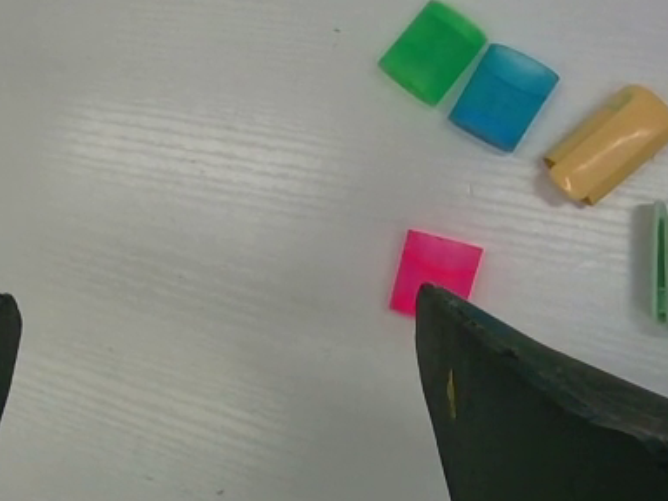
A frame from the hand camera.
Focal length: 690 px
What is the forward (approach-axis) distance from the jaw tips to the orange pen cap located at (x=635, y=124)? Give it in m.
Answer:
0.085 metres
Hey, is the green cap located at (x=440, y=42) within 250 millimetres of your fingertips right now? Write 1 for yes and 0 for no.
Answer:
1
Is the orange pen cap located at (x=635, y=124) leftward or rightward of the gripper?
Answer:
Right
